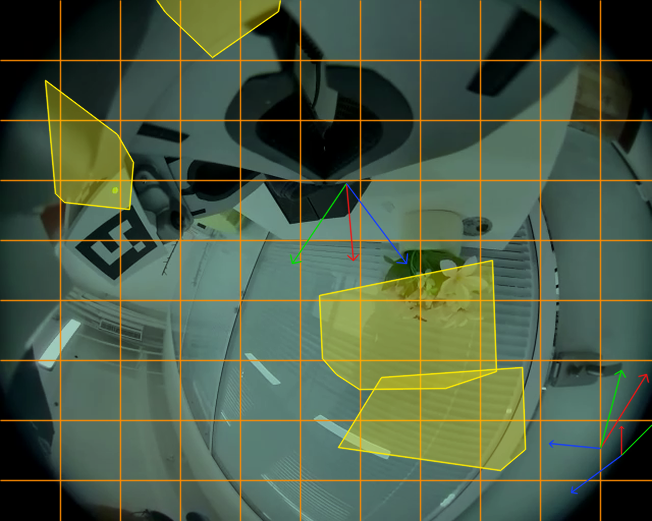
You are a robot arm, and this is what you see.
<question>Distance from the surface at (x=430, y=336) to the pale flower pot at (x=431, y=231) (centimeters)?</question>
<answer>around 24.5 centimetres</answer>
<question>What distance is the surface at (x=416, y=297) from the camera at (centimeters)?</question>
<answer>around 24.3 centimetres</answer>
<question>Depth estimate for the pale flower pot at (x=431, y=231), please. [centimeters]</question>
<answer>around 23.5 centimetres</answer>
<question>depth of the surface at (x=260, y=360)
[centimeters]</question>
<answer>around 53.0 centimetres</answer>
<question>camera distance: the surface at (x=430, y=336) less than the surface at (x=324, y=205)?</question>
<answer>no</answer>
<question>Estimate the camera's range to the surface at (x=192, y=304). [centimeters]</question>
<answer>around 123.1 centimetres</answer>
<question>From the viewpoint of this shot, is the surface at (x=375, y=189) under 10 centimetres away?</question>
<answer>no</answer>
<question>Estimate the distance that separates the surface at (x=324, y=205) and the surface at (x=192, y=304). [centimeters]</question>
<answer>around 178.6 centimetres</answer>
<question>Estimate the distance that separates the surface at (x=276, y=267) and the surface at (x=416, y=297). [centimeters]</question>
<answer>around 58.5 centimetres</answer>
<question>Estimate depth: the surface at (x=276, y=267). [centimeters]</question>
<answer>around 68.4 centimetres</answer>
